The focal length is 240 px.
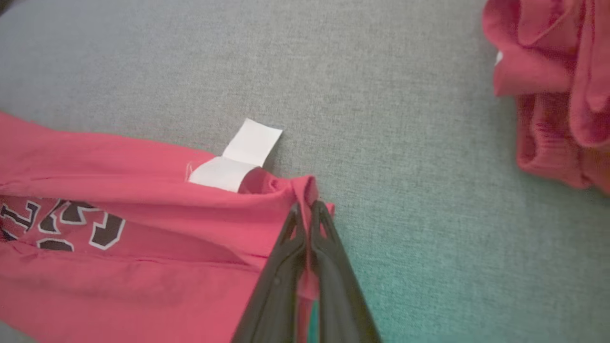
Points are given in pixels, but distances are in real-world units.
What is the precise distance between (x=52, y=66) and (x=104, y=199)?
0.758 feet

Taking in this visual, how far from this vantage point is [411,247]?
0.409ft

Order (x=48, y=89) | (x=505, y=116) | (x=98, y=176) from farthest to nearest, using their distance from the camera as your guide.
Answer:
(x=48, y=89)
(x=98, y=176)
(x=505, y=116)

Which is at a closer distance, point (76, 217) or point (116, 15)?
point (76, 217)

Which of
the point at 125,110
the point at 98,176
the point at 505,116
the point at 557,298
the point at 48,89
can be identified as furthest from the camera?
the point at 48,89

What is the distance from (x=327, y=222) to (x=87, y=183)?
0.160 m

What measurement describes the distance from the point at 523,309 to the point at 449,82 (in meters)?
0.131

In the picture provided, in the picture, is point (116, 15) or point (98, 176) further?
point (116, 15)

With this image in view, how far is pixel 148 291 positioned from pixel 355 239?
0.128 meters

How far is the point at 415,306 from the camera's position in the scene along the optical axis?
0.119 metres

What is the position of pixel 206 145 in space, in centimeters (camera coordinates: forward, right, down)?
(16.3, -6.9, -3.1)

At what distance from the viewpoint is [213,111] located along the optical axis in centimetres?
17.0

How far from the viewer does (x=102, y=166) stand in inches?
6.09

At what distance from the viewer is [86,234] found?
16.2 centimetres

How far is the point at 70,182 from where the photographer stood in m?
0.151

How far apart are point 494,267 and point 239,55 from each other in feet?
0.707

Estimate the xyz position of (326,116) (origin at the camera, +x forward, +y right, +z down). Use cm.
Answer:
(15.2, 1.4, -4.8)

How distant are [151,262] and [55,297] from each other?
86mm

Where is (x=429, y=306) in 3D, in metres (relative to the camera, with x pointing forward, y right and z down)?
(0.118, 0.063, 0.059)

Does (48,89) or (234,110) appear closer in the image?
(234,110)

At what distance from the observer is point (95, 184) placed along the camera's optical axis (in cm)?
14.5

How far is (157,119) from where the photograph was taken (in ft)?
0.587

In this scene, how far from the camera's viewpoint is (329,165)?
0.143 metres
